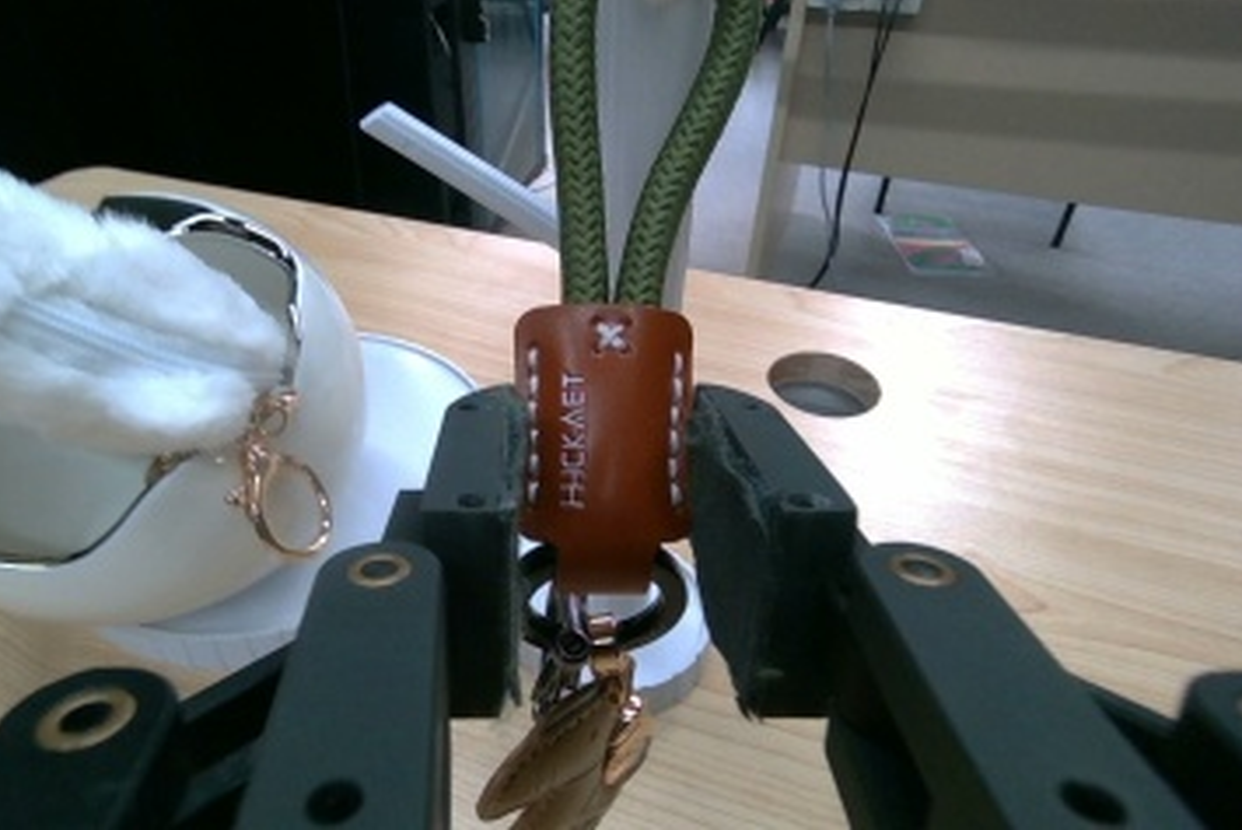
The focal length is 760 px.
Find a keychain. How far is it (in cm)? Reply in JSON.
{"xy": [603, 450], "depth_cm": 9.6}
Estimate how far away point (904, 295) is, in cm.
160.9
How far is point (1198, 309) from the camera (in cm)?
154.9
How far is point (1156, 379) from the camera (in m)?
0.345
